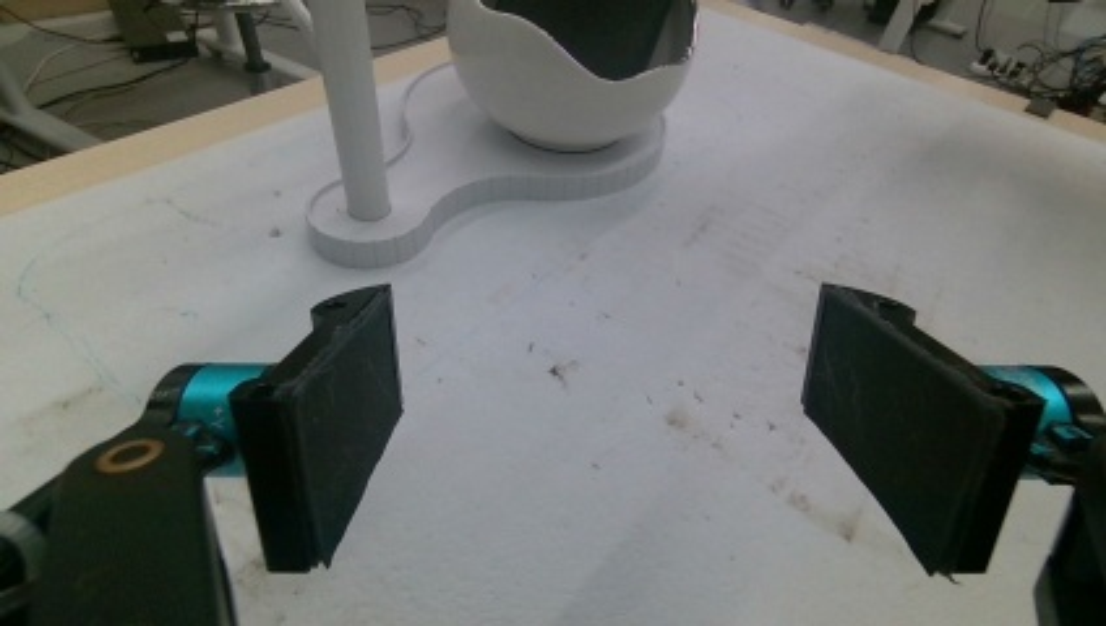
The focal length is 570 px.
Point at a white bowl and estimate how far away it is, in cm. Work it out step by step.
Location: (575, 105)
Endpoints: (457, 75), (684, 75)
Span in pixels = 684 − 457 = 227 px
True span ≈ 11.9 cm
Distance from the camera = focal length × true span / span in pixels = 570 × 11.9 / 227 = 29.9 cm
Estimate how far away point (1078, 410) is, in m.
0.07
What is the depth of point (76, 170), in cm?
31.5
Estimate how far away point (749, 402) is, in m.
0.23
